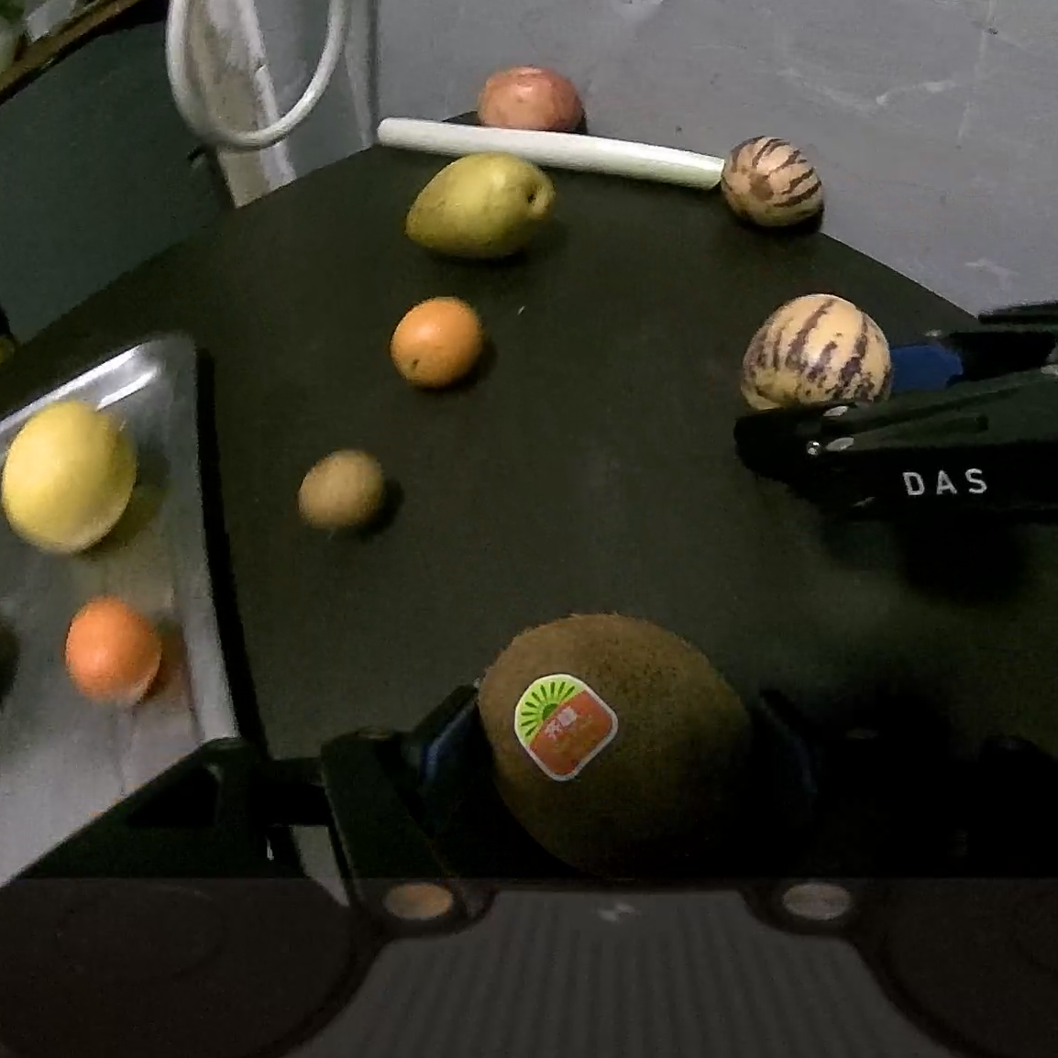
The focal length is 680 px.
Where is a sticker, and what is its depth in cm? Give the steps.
Location: (566, 728)
Opposite edges: (529, 755), (592, 690)
Size in pixels = sqrt((592 - 529)**2 + (755 - 690)**2) = 91 px
Physical size ~ 1.9 cm
Depth = focal length * physical size / size in pixels = 680 * 1.9 / 91 = 14.2 cm
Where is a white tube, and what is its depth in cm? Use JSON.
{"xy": [552, 149], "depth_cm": 35.9}
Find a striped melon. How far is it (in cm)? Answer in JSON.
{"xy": [770, 181], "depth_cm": 30.1}
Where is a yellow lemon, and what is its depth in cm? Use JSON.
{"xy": [70, 475], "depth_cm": 18.1}
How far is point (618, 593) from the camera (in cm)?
20.7
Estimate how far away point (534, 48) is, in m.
0.387
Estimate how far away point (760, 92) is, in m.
0.305
